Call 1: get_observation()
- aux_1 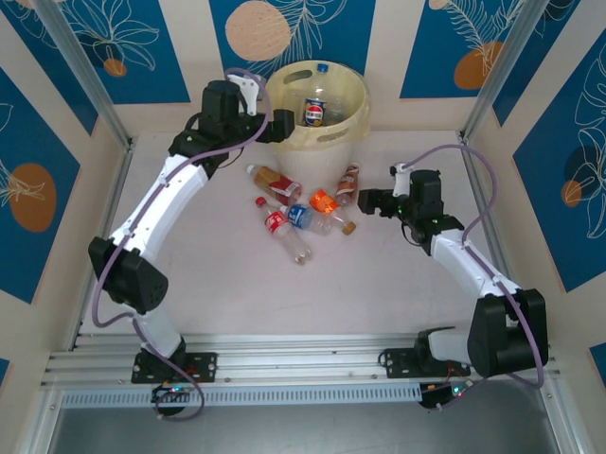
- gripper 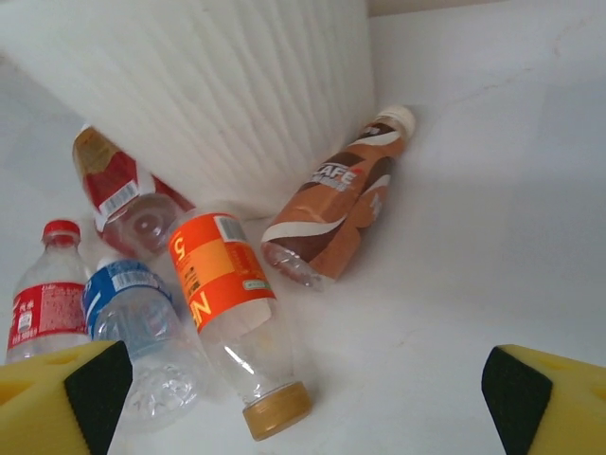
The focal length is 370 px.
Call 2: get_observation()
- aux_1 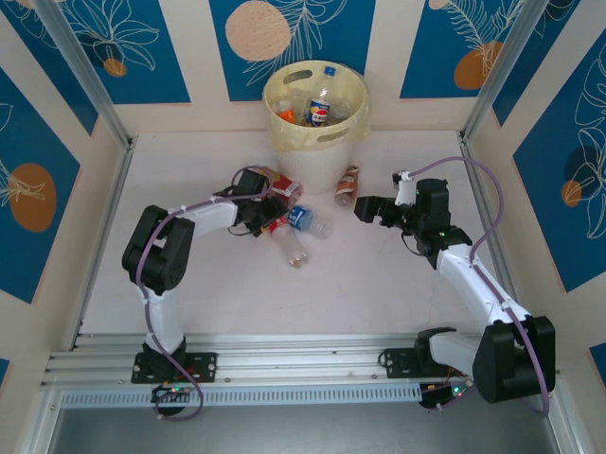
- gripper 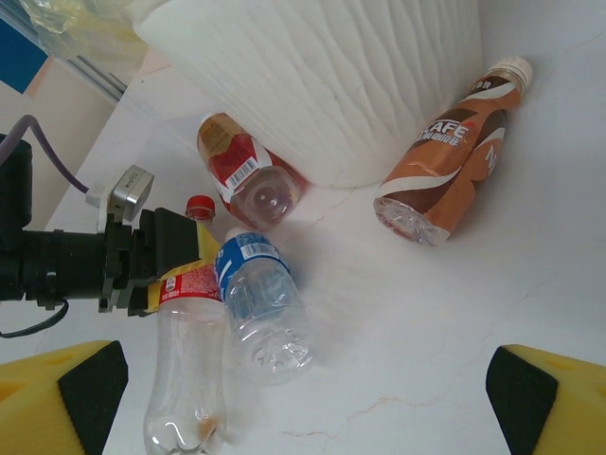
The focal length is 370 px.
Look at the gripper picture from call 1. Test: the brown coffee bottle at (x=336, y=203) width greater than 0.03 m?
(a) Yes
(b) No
a
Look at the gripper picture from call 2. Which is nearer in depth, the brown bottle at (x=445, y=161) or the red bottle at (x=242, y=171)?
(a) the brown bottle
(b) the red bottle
a
